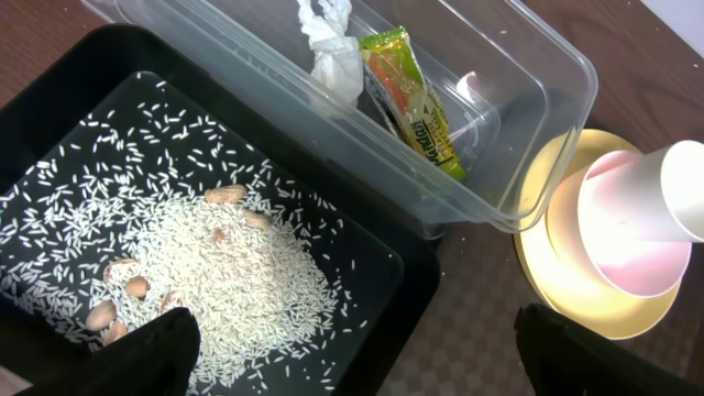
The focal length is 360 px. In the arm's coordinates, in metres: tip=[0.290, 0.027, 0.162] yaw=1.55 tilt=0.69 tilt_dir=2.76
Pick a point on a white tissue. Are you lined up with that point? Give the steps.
White tissue: pixel (338, 69)
Where the gripper would land if lowered straight down: (284, 287)
Offset right in the image ≈ 0.027 m
Offset up in the image ≈ 0.152 m
Image right, in the arm's axes = (cos(yaw), sin(yaw)) = (cos(1.55), sin(1.55)) = (0.021, 1.000)
Image up, in the arm's axes = (-sin(yaw), cos(yaw)) = (-1.000, 0.021)
Move = offset right * image right + offset up * image up = 0.027 * (0.021, 1.000) + 0.152 * (-1.000, 0.021) = (-0.151, 0.030) m
Goal = tip + move = (0.290, 0.027) + (-0.151, 0.030) = (0.139, 0.057) m
Length of the move = sqrt((-0.151)^2 + 0.030^2) = 0.154 m
Lined up (within 0.02 m)? 0.154 >= 0.02, so no
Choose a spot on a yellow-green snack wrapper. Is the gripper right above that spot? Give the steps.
Yellow-green snack wrapper: pixel (399, 88)
Where the gripper would land if lowered straight down: (284, 287)
Offset right in the image ≈ 0.080 m
Offset up in the image ≈ 0.151 m
Image right, in the arm's axes = (cos(yaw), sin(yaw)) = (cos(1.55), sin(1.55)) = (0.021, 1.000)
Image up, in the arm's axes = (-sin(yaw), cos(yaw)) = (-1.000, 0.021)
Move = offset right * image right + offset up * image up = 0.080 * (0.021, 1.000) + 0.151 * (-1.000, 0.021) = (-0.149, 0.083) m
Goal = tip + move = (0.290, 0.027) + (-0.149, 0.083) = (0.141, 0.110) m
Length of the move = sqrt((-0.149)^2 + 0.083^2) = 0.171 m
Lined up (within 0.02 m)? 0.171 >= 0.02, so no
